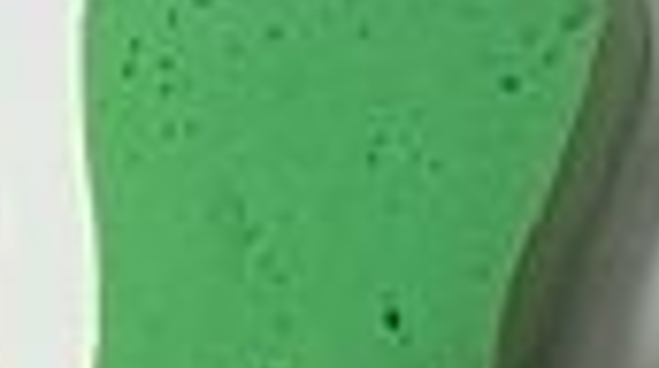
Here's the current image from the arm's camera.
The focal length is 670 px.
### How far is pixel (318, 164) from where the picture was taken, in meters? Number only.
0.130

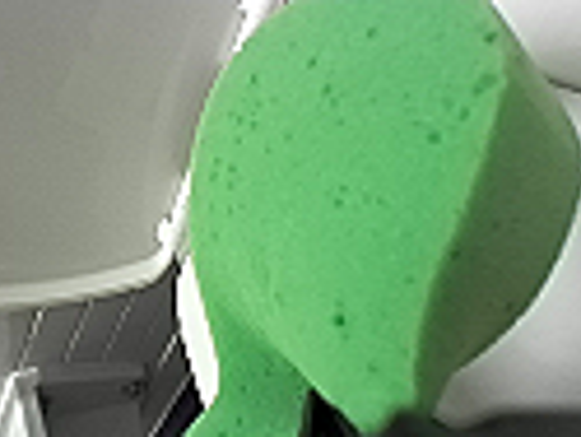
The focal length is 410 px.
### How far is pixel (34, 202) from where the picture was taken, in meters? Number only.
0.272

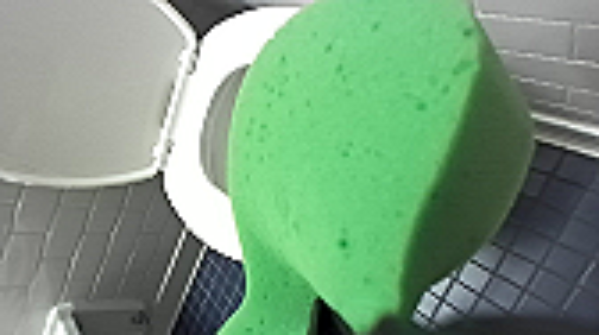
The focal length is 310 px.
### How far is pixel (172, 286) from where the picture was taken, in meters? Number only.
1.160

